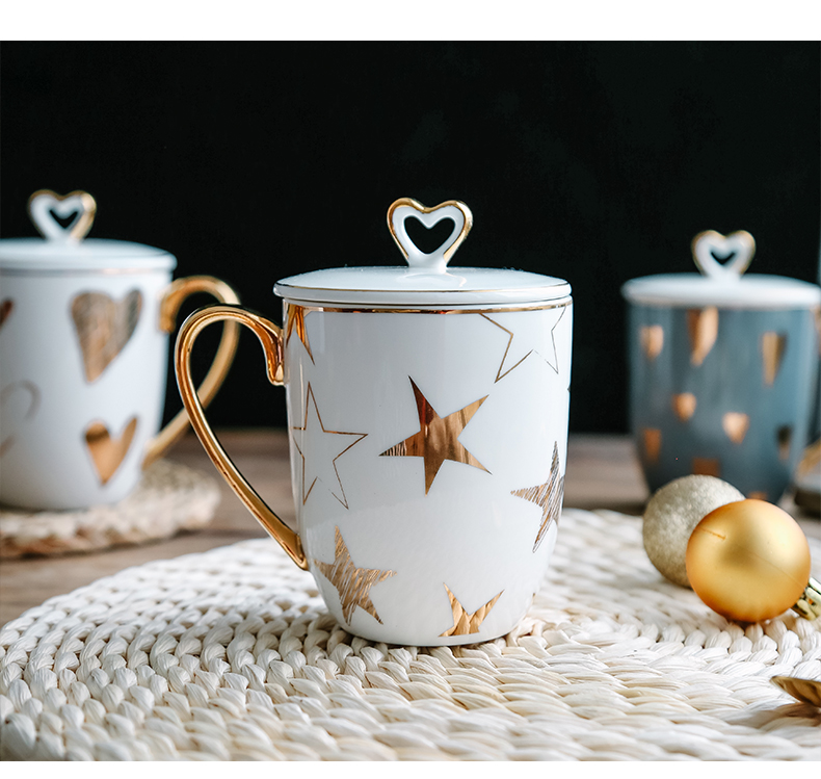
which of the spot at pixel (366, 440) and the spot at pixel (529, 241) does the camera see from farther away
a) the spot at pixel (529, 241)
b) the spot at pixel (366, 440)

a

Depth estimate for the white glitter ball ornament located at (681, 520), please.
a) 468 millimetres
b) 1513 millimetres
c) 1023 millimetres
d) 692 millimetres

a

From the white lid with heart handle located at (423, 273), how far is the spot at pixel (19, 257)?
a) 617 millimetres
b) 115 millimetres
c) 353 millimetres
d) 202 millimetres

d

How far back from the lens is the white lid with heart handle located at (423, 273)?
a) 229 millimetres
b) 409 millimetres
c) 728 millimetres

b

Find out if the spot at pixel (19, 257) is farther than 1300 millimetres from the camera
a) No
b) Yes

a

